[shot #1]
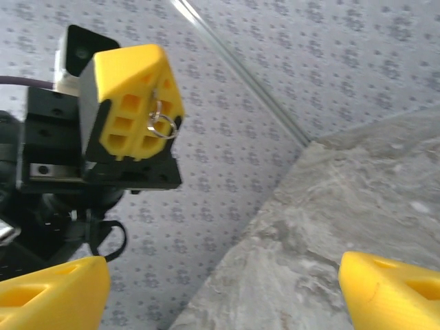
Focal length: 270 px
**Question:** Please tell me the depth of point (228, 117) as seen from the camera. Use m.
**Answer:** About 0.850 m

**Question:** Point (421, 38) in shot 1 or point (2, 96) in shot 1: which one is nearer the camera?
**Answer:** Point (421, 38) in shot 1

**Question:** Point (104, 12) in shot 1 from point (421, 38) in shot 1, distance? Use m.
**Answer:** About 0.770 m

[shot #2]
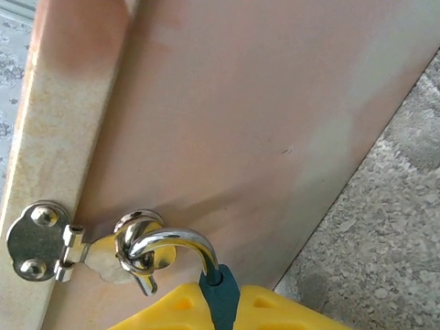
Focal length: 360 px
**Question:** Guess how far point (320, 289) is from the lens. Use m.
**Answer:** About 0.105 m

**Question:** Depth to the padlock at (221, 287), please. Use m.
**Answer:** About 0.089 m

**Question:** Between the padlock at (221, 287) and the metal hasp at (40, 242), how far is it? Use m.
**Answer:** About 0.044 m

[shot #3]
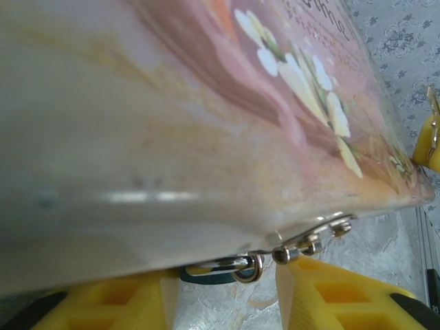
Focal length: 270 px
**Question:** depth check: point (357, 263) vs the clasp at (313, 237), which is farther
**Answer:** Point (357, 263)

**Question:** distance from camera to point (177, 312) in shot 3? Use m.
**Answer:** About 0.105 m

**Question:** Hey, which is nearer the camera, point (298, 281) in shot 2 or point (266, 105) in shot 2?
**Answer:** Point (266, 105) in shot 2

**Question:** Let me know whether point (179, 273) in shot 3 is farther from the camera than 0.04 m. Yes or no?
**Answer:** Yes

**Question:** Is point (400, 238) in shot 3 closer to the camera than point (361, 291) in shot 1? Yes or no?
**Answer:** No

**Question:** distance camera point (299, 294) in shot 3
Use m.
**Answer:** About 0.065 m

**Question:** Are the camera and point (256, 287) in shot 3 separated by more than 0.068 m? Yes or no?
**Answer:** Yes

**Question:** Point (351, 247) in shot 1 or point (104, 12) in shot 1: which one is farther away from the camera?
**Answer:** Point (104, 12) in shot 1

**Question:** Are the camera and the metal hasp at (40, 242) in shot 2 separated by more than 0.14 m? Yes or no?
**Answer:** No

